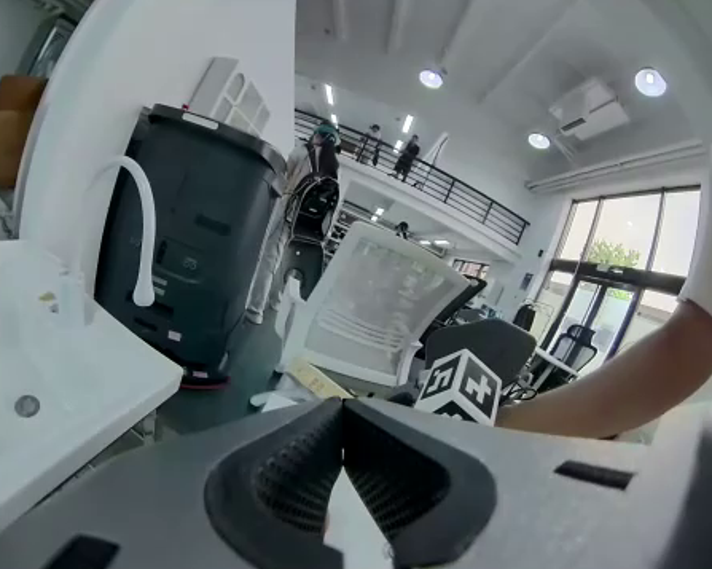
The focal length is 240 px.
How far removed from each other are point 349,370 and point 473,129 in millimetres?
6742

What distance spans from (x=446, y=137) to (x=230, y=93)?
18.160 ft

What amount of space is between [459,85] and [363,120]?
2495 millimetres

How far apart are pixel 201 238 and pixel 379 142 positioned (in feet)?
20.007

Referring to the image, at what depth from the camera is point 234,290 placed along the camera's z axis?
0.866 metres

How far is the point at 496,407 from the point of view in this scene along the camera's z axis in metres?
0.226

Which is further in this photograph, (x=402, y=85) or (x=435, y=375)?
(x=402, y=85)

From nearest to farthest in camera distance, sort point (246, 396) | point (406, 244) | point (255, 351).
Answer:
point (406, 244), point (246, 396), point (255, 351)

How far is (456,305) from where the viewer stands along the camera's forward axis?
4.225ft

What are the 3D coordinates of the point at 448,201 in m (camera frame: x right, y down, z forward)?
(2.363, -2.096, 5.789)

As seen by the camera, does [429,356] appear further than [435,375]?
Yes

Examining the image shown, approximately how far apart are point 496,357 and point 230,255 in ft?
3.340

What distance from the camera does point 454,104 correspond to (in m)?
4.820

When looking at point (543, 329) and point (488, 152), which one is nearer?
point (543, 329)

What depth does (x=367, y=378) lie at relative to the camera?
78.5 centimetres

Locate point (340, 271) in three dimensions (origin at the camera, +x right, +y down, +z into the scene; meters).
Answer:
(-0.048, -0.039, 0.723)

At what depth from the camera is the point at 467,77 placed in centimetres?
411.0

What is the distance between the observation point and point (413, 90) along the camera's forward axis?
4793mm

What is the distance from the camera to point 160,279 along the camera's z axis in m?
0.690

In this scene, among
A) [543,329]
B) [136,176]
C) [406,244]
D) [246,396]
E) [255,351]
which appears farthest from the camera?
[543,329]

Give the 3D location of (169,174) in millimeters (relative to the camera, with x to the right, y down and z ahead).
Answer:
(-606, -366, 618)

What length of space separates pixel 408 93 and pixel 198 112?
5358 millimetres

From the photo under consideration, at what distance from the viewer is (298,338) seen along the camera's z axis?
74.6 centimetres
